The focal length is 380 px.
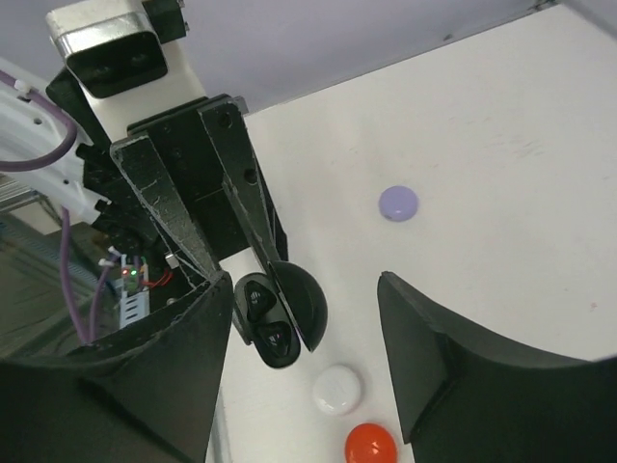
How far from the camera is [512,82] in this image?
57.6cm

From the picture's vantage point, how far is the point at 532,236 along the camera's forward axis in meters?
0.441

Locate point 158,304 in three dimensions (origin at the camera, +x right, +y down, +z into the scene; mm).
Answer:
(-201, 93, 496)

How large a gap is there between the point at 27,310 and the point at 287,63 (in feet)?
3.493

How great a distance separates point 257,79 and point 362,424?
601 mm

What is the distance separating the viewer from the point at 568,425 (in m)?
0.046

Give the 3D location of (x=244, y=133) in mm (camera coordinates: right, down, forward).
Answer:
(-36, -55, 204)

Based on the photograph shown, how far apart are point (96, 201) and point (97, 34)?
274 millimetres

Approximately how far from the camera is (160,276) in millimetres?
510

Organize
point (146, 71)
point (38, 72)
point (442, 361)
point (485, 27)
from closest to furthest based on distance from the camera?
point (442, 361)
point (146, 71)
point (38, 72)
point (485, 27)

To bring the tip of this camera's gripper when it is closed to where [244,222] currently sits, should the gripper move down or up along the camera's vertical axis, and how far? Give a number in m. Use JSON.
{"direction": "up", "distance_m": 0.024}

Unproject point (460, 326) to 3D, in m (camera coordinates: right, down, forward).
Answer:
(0.036, 0.022, 0.090)

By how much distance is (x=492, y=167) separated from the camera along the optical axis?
50.3cm

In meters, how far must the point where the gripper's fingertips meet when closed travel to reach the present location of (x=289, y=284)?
0.030

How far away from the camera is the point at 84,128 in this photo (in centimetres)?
28.3

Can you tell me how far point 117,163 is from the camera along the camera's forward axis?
18.8 cm

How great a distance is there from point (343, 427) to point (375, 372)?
6.4 cm

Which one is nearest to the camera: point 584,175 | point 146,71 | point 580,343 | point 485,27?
point 146,71

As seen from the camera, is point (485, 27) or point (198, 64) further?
point (485, 27)

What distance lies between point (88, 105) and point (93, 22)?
0.338 feet

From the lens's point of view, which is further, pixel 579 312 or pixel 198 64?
pixel 198 64

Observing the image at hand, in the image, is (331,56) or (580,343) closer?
(580,343)

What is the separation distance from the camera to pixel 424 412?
9.0cm

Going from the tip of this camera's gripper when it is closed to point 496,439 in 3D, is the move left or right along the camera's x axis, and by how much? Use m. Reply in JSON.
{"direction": "right", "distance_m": 0.032}

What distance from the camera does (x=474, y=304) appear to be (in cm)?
41.4

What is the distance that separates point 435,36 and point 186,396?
31.94 inches

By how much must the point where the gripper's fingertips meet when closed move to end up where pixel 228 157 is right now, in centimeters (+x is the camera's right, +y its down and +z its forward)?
(-4.3, -5.9, 5.4)
